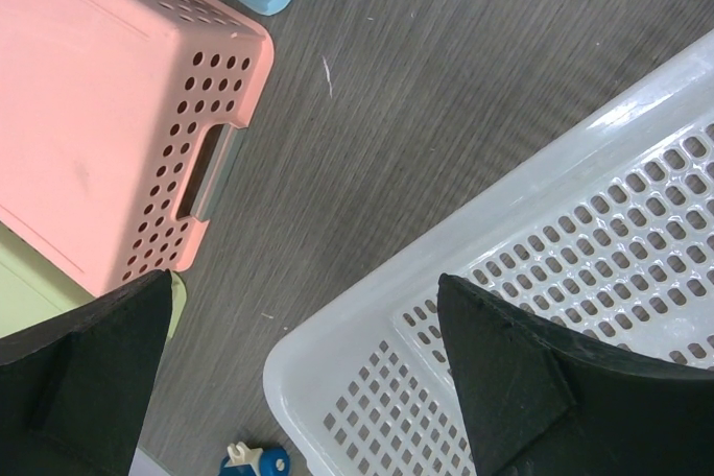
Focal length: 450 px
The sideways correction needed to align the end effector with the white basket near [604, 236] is 17 centimetres right.
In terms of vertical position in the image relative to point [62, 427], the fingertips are further up.
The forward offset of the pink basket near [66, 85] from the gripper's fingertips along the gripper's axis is 15 centimetres.
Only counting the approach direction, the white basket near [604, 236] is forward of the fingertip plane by 7 centimetres.
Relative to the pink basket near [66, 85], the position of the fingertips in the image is lower.
